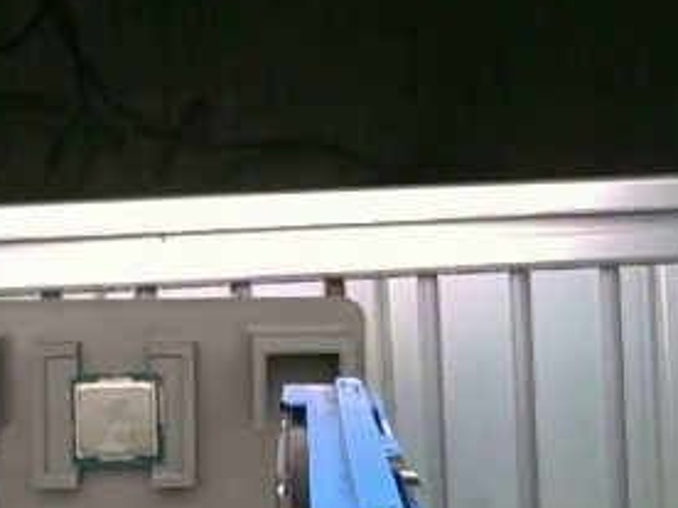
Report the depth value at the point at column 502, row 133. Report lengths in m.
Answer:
1.27
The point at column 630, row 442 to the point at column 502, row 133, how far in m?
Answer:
0.88
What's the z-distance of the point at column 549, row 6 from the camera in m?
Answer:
1.27
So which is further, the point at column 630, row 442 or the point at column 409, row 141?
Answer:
point at column 409, row 141
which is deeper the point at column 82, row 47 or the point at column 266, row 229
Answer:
point at column 82, row 47
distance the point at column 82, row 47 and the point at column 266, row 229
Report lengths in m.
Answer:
0.89
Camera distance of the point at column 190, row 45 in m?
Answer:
1.22
